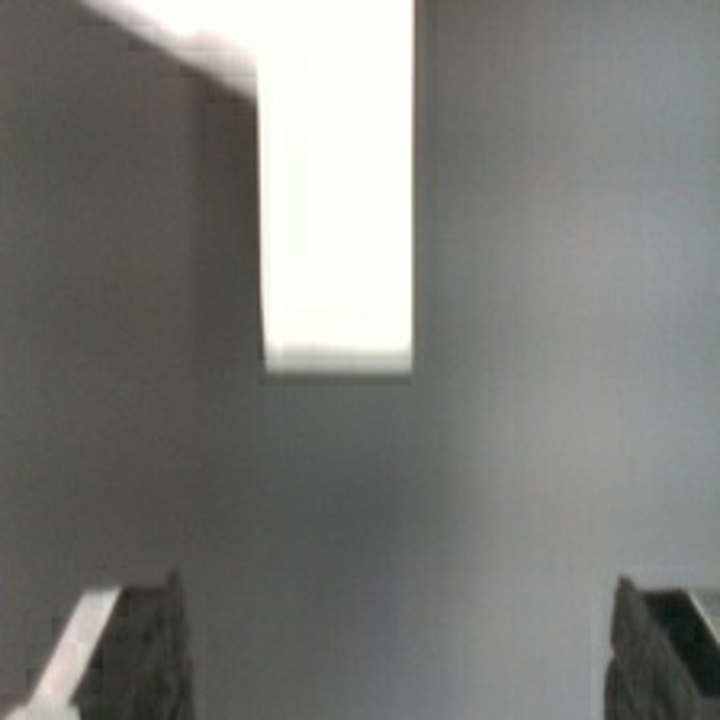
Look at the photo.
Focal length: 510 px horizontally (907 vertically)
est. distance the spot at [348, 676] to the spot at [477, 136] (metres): 0.10
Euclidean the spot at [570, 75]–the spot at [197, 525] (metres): 0.13
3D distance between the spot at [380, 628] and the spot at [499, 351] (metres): 0.06
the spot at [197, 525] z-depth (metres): 0.14
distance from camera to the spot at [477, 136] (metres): 0.15
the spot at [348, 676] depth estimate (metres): 0.15
